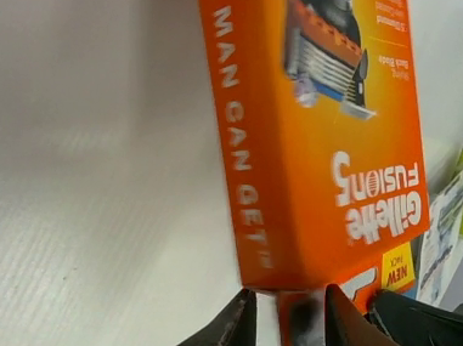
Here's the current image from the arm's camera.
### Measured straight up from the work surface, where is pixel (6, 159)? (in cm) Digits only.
0.0

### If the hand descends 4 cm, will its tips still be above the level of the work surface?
yes

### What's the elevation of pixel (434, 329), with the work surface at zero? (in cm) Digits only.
11.1

